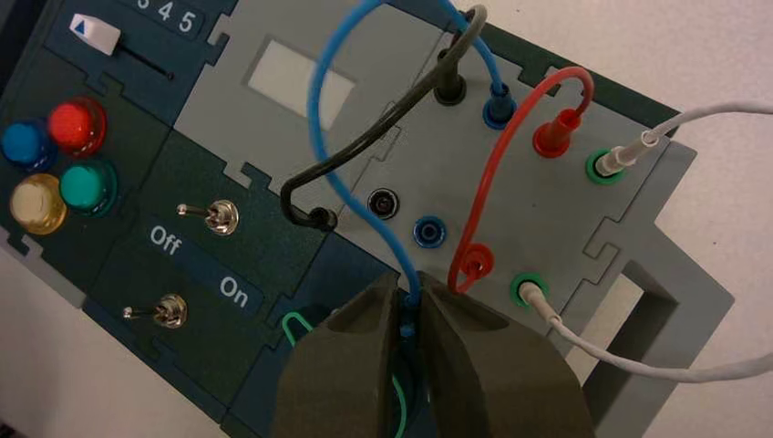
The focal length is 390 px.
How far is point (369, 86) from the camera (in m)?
0.17
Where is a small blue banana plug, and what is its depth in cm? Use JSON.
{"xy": [407, 319], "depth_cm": 12.9}
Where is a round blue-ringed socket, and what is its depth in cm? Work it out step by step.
Position in the image: (430, 231)
Edges: (413, 232), (446, 232)
Span in the image = 446 − 413 = 33 px
True span ≈ 1.4 cm
Distance from the camera = focal length × true span / span in the image = 390 × 1.4 / 33 = 16.5 cm
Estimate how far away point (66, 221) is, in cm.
20.7
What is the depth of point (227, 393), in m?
0.18
